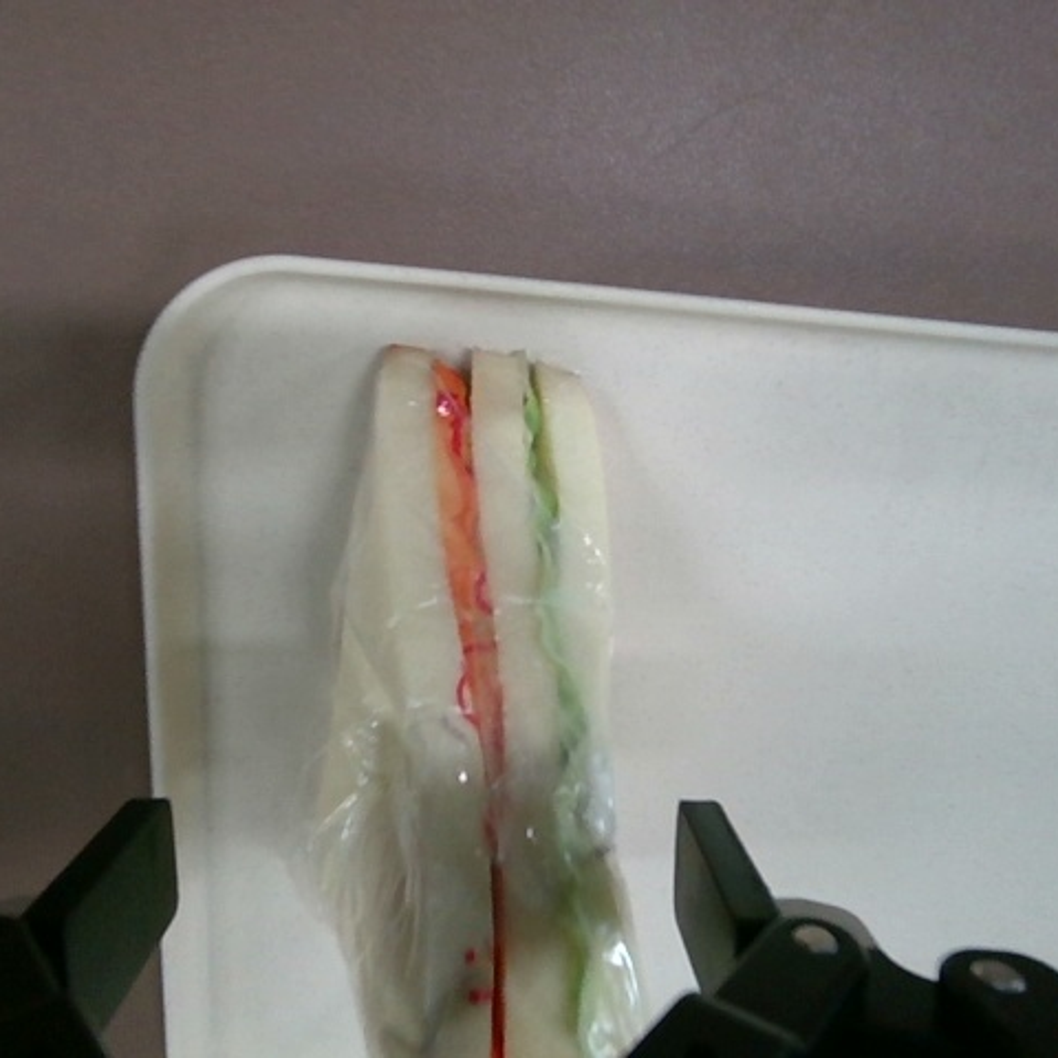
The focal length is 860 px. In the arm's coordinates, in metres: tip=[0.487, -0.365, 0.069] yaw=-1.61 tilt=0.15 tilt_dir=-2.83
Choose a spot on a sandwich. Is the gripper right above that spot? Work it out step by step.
Sandwich: pixel (477, 662)
Going straight down, the gripper lands at: (431, 814)
Offset right in the image ≈ 0.010 m
Offset up in the image ≈ 0.026 m
Image right, in the arm's axes = (cos(yaw), sin(yaw)) = (cos(-1.61), sin(-1.61)) = (-0.039, -0.999)
Image up, in the arm's axes = (-sin(yaw), cos(yaw)) = (0.999, -0.039)
Move = offset right × image right + offset up × image up = 0.010 × (-0.039, -0.999) + 0.026 × (0.999, -0.039) = (0.026, -0.011) m
Goal = tip + move = (0.487, -0.365) + (0.026, -0.011) = (0.513, -0.376) m
Distance to move = √(0.026² + (-0.011)²) = 0.028 m
Lined up (within 0.02 m)? 0.028 ≥ 0.02, so no
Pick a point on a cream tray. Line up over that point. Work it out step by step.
Cream tray: pixel (889, 618)
Going straight down, the gripper lands at: (431, 814)
Offset right in the image ≈ 0.123 m
Offset up in the image ≈ 0.009 m
Image right, in the arm's axes = (cos(yaw), sin(yaw)) = (cos(-1.61), sin(-1.61)) = (-0.039, -0.999)
Image up, in the arm's axes = (-sin(yaw), cos(yaw)) = (0.999, -0.039)
Move = offset right × image right + offset up × image up = 0.123 × (-0.039, -0.999) + 0.009 × (0.999, -0.039) = (0.004, -0.123) m
Goal = tip + move = (0.487, -0.365) + (0.004, -0.123) = (0.491, -0.488) m
Distance to move = √(0.004² + (-0.123)²) = 0.123 m
Lined up before moving (within 0.02 m)? 0.123 ≥ 0.02, so no
